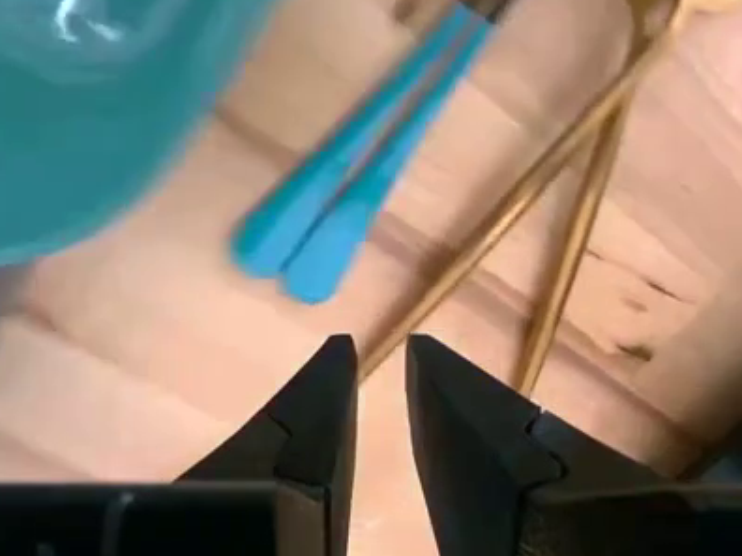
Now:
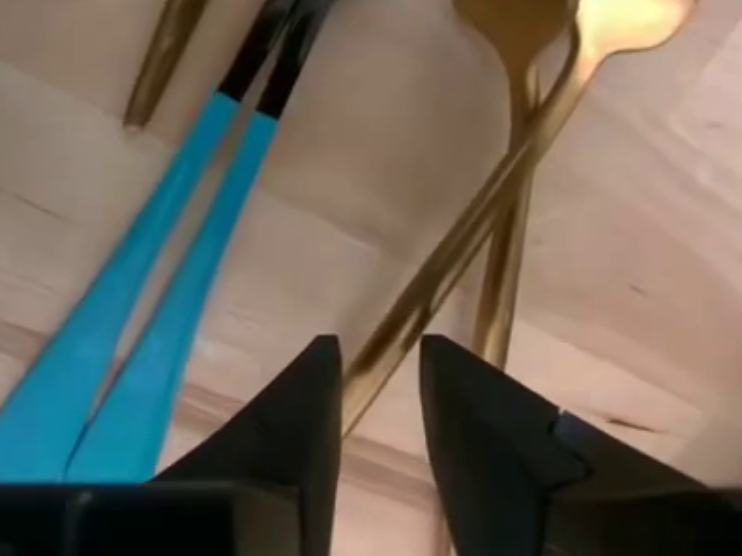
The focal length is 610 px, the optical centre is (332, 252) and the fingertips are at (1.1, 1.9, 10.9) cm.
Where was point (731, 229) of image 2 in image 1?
out of view
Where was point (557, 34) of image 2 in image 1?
out of view
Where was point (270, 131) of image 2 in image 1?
[485, 35]
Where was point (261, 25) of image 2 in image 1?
out of view
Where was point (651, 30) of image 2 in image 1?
[720, 1]
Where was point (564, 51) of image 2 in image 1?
[668, 6]
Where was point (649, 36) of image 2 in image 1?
[719, 5]
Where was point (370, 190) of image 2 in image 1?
[531, 86]
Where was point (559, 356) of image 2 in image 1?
[627, 229]
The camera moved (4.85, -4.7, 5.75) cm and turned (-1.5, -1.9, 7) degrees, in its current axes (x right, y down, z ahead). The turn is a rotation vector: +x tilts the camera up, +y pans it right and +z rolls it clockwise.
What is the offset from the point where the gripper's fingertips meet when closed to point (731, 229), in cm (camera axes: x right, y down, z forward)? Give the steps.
In image 1: out of view, so can't triangulate
Estimated depth ≈ 12.4 cm
Right of the camera = (x - centre x) × depth / focal length = (731 - 332) × 12.4 / 610 = 8.1 cm
Down from the camera = (y - centre y) × depth / focal length = (229 - 252) × 12.4 / 610 = -0.5 cm
Offset = (right, down, depth) - fingertips = (8.1, -0.5, 12.4) - (1.1, 1.9, 10.9) = (7.0, -2.4, 1.5) cm
Between the fingers? no
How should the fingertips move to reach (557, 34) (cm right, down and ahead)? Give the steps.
In image 1: out of view, so can't triangulate
Estimated depth ≈ 9.3 cm
Right of the camera = (x - centre x) × depth / focal length = (557 - 332) × 9.3 / 610 = 3.4 cm
Down from the camera = (y - centre y) × depth / focal length = (34 - 252) × 9.3 / 610 = -3.3 cm
Offset = (right, down, depth) - fingertips = (3.4, -3.3, 9.3) - (1.1, 1.9, 10.9) = (2.3, -5.2, -1.6) cm
Between the fingers? no
